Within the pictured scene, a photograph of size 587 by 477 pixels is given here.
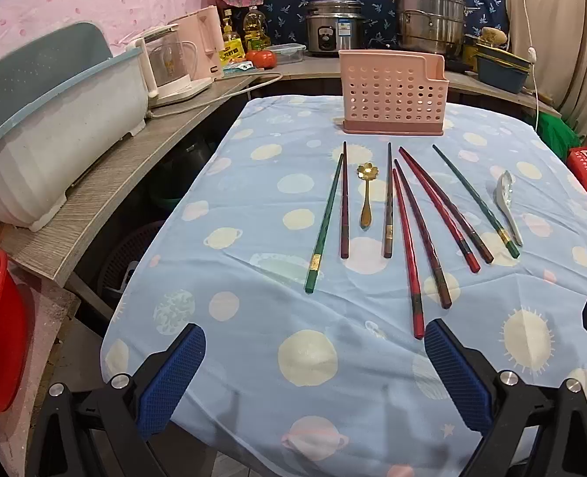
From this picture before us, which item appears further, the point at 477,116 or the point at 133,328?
the point at 477,116

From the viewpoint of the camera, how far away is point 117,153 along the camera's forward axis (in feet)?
1.338

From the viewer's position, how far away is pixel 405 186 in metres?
0.315

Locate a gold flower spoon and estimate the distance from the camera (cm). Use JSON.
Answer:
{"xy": [366, 196], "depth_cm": 31.2}

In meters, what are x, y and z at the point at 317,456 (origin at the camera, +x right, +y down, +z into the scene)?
(0.013, 0.147, 0.137)

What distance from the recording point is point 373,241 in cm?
26.2

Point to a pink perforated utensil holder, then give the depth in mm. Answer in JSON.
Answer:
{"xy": [393, 92], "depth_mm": 368}

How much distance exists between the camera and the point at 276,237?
0.286 meters

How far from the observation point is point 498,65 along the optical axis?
1.804 feet

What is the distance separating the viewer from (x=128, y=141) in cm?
44.4

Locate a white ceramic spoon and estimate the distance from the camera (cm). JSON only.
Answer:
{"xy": [504, 203], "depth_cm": 25.8}

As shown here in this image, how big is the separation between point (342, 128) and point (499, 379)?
474 millimetres

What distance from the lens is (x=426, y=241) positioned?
9.74 inches

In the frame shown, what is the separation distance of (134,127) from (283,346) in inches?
20.37

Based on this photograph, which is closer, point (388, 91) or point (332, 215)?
point (332, 215)

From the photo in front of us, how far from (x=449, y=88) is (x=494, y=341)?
0.834 metres

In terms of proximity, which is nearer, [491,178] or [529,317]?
[529,317]

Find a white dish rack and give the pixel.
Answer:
(50,135)

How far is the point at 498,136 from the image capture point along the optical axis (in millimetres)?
401

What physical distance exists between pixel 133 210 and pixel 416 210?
2.429 ft

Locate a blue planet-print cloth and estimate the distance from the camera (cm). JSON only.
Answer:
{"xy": [269, 310], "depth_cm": 22.5}

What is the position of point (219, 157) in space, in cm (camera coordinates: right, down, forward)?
(-13.1, -14.1, 44.5)
